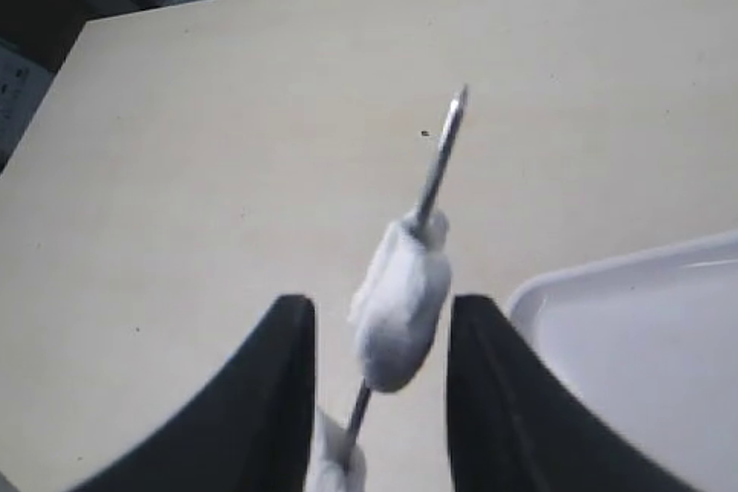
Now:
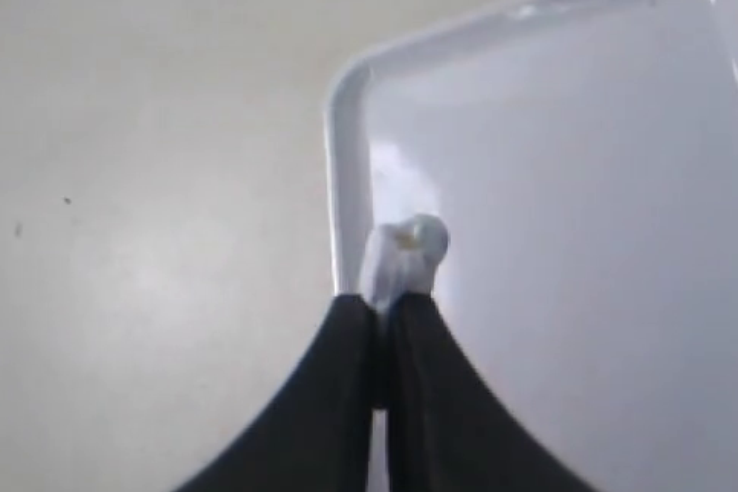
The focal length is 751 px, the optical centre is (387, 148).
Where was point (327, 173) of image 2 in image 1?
hidden
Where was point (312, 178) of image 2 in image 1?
hidden
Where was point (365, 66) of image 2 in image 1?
[539, 290]
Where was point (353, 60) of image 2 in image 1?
[526, 283]
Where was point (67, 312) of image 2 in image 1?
hidden
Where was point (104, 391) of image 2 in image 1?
out of view
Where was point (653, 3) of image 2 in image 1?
out of view
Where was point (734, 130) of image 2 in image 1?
out of view
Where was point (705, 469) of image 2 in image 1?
out of view
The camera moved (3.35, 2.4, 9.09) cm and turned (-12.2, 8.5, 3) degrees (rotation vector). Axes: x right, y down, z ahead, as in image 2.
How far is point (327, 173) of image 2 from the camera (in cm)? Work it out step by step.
Match in image 1: hidden, so can't triangulate
Depth: about 36.0 cm
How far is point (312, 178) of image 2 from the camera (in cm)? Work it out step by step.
Match in image 1: hidden, so can't triangulate
Depth: about 37.2 cm
